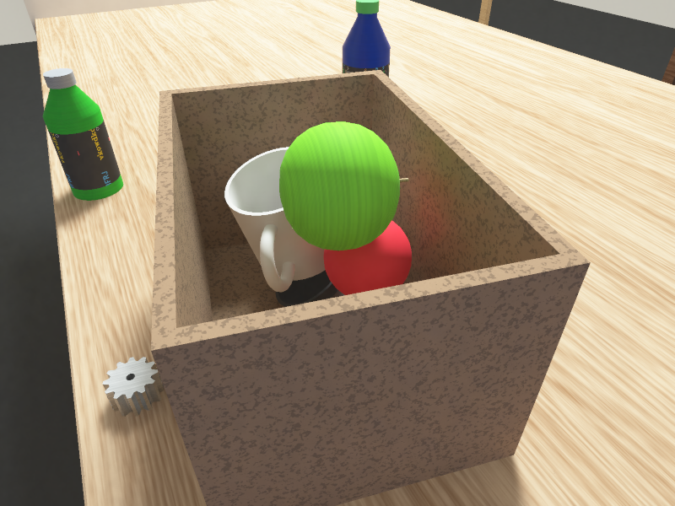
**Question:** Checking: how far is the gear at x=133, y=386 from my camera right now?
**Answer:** 0.357 meters

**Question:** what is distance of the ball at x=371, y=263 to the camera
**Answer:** 0.340 meters

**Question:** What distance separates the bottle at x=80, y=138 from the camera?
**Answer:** 0.557 meters

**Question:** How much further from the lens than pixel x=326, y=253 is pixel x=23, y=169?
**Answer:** 1.921 meters

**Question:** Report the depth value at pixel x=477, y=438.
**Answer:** 0.308 meters

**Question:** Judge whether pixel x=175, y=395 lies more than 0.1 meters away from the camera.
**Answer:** yes

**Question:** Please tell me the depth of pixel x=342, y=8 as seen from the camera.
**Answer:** 1.443 meters

